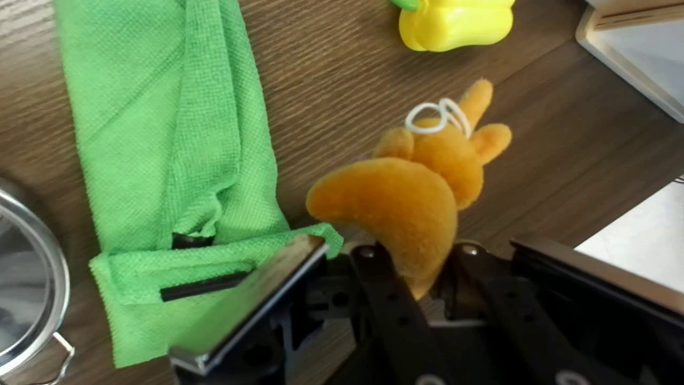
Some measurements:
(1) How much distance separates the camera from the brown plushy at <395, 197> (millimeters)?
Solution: The brown plushy at <395, 197> sits about 131 millimeters away.
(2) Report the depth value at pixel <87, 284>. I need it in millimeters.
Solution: Its depth is about 217 millimeters.
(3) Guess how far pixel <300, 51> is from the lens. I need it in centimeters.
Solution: Close to 22.0 centimeters.
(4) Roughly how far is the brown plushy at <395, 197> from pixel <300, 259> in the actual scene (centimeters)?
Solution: About 3.9 centimeters apart.
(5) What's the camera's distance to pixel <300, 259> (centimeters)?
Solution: Depth: 11.4 centimeters.
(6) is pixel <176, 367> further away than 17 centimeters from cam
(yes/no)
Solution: No.
